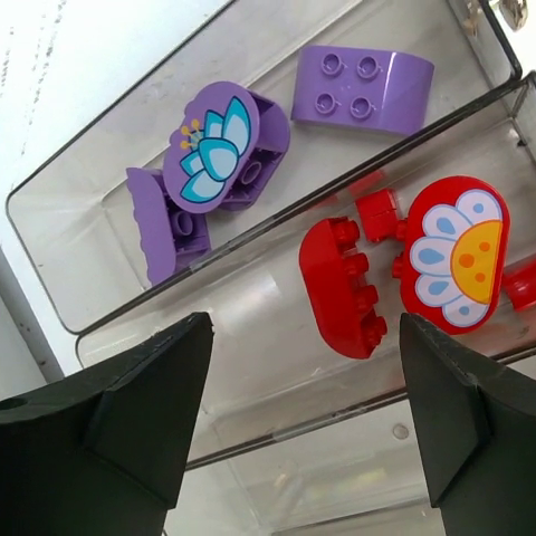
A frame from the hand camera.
**Before the grasp: does the purple lego at (364,88) fit within a 1 centimetre grip aperture? Return a boolean.**
false

**Figure out the length of the purple lego at (364,88).**
around 5.9 centimetres

